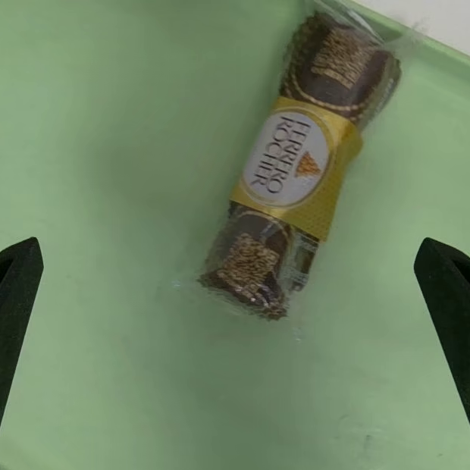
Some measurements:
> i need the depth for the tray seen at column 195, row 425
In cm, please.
22.5 cm from the camera.
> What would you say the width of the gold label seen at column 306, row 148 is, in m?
That'd be about 0.035 m.
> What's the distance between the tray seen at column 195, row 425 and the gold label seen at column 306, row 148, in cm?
The distance is about 13.0 cm.
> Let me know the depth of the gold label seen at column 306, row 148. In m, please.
I'd say 0.175 m.
